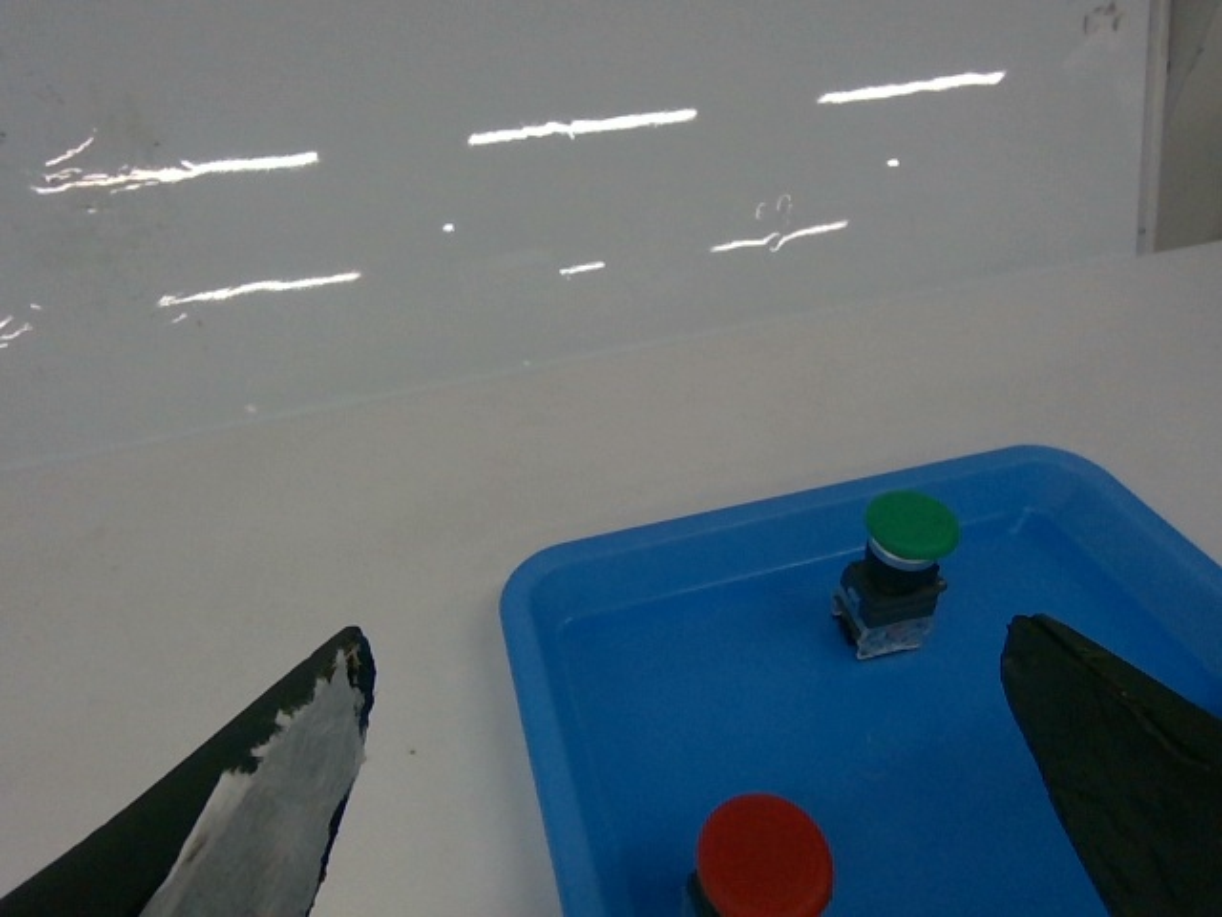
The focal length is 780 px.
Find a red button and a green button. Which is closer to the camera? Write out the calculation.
Red button: pixel (764, 856), depth ≈ 21.3 cm
Green button: pixel (911, 526), depth ≈ 31.1 cm
Comparison: 21.3 < 31.1
Closer to the camera: red button
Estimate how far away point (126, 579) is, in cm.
40.1
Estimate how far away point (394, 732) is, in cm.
33.0
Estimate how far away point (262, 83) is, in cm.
46.0
